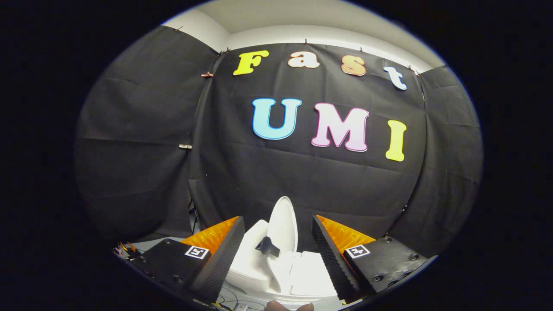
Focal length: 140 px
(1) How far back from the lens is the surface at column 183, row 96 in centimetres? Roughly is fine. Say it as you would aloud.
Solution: seventy-six centimetres
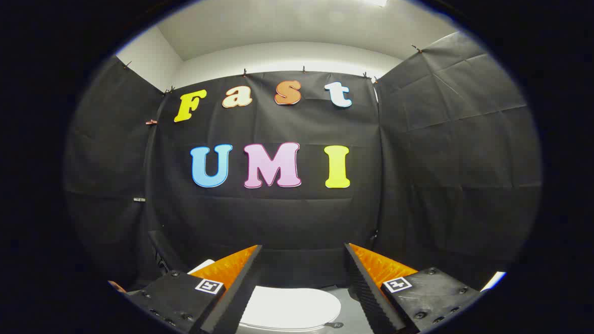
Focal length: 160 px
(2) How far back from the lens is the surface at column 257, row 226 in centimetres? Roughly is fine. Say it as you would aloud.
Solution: ninety-seven centimetres
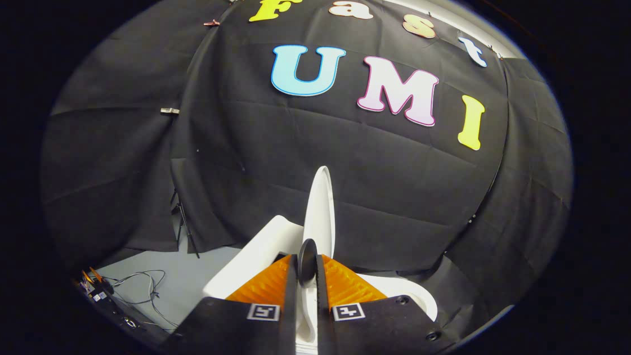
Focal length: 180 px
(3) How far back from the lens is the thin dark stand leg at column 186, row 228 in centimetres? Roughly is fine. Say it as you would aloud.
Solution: ninety-one centimetres
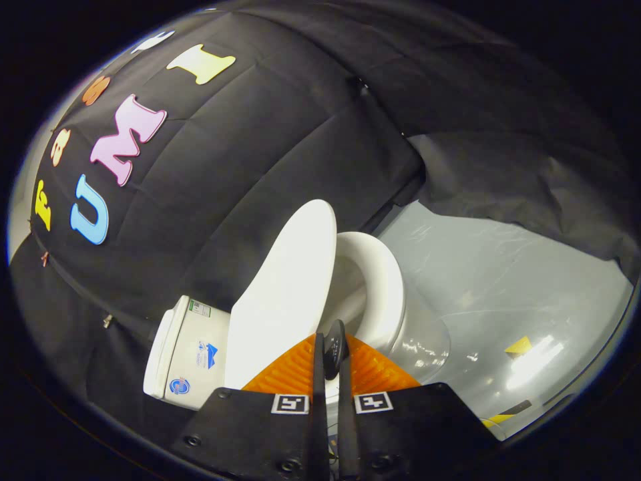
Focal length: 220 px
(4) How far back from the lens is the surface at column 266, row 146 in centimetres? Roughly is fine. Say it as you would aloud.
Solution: sixty-nine centimetres
